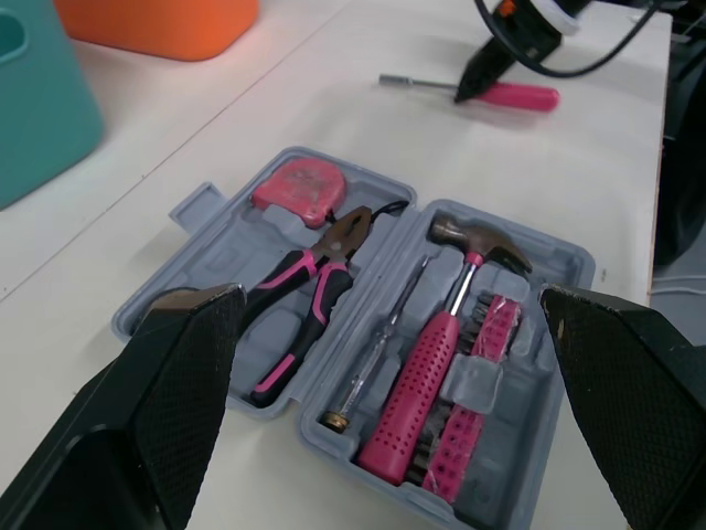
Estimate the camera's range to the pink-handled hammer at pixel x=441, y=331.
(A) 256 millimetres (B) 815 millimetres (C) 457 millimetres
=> (A) 256 millimetres
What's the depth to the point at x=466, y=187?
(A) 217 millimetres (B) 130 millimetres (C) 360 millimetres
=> (C) 360 millimetres
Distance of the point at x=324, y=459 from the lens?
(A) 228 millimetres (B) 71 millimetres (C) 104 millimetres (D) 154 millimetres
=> (A) 228 millimetres
